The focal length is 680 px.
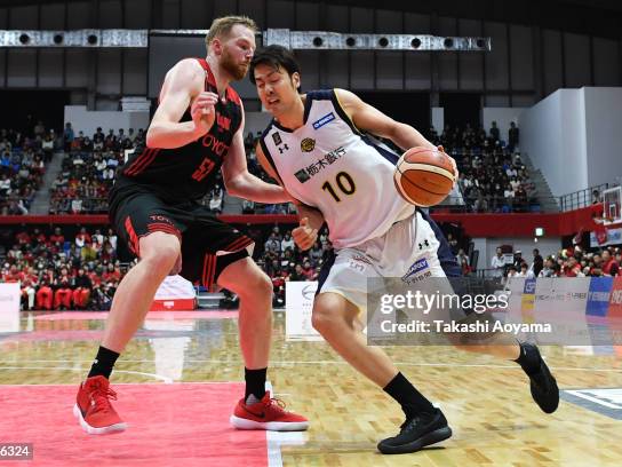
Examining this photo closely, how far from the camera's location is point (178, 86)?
347 centimetres

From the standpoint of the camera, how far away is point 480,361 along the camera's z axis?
22.3 feet

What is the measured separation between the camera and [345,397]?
4.59 m

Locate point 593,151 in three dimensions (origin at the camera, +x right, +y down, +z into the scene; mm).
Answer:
(10537, -3044, 25452)

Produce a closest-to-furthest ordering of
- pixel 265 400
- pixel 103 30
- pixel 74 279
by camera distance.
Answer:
pixel 265 400 < pixel 74 279 < pixel 103 30

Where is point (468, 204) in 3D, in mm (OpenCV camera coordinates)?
(5875, -1089, 25498)

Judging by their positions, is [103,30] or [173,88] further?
[103,30]

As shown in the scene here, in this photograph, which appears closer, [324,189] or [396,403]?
[324,189]

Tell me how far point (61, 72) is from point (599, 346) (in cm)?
2922

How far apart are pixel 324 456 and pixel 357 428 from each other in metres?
0.64

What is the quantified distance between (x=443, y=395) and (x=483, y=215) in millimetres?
20881

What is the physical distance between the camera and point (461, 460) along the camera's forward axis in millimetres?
2864

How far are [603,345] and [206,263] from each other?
645 cm

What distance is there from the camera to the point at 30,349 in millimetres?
8403

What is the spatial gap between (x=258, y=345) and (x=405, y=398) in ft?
3.21

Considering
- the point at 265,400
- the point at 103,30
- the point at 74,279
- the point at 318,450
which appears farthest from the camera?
the point at 103,30

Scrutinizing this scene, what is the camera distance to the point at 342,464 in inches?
112

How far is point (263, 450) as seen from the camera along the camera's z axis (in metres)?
3.10

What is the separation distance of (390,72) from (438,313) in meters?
29.8

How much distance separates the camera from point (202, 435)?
3391 mm

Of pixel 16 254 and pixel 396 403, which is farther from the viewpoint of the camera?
pixel 16 254

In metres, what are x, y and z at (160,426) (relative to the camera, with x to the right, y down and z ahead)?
(-0.79, 1.01, 3.57)

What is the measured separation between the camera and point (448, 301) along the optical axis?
351 cm
